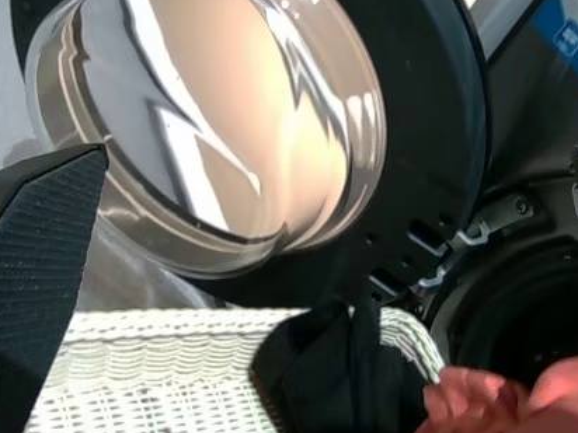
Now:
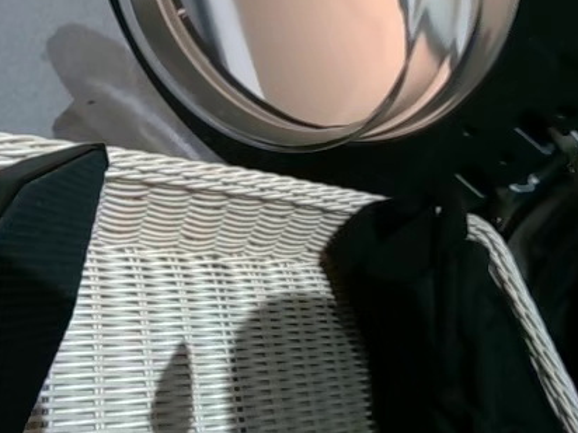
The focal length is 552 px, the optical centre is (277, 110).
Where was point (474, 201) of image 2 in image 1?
[390, 298]
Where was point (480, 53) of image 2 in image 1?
[363, 176]
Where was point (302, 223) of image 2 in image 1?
[223, 347]
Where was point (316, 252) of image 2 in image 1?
[243, 369]
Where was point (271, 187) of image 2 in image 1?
[186, 323]
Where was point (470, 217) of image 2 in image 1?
[390, 313]
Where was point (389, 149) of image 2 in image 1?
[308, 258]
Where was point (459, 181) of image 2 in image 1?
[372, 283]
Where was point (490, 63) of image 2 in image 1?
[375, 182]
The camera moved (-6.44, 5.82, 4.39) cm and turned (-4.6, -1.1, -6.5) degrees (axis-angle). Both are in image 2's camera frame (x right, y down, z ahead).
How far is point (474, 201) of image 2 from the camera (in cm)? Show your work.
Same point in image 1: (390, 298)
Lens distortion: small
Corrected for the turn = (390, 298) rotated by (4.6, 1.1, 6.5) degrees = (379, 262)
Shift in x = 379 - 474 = -95 px
Pixels from centre = 379 - 277 = 102 px
Depth = (focal length × move right - pixels from centre × move ahead) / shift = (552 × (-6.44) - 102 × 4.39) / (-95) = (-3554.88 - 447.78) / (-95) = -4002.66 / (-95) = 42.1 cm
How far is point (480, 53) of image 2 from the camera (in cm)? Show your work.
Same point in image 1: (363, 176)
Lens distortion: small
Corrected for the turn = (363, 176) rotated by (4.6, 1.1, 6.5) degrees = (368, 141)
Shift in x = 368 - 480 = -112 px
Pixels from centre = 368 - 277 = 91 px
Depth = (focal length × move right - pixels from centre × move ahead) / shift = (552 × (-6.44) - 91 × 4.39) / (-112) = (-3554.88 - 399.49) / (-112) = -3954.37 / (-112) = 35.3 cm
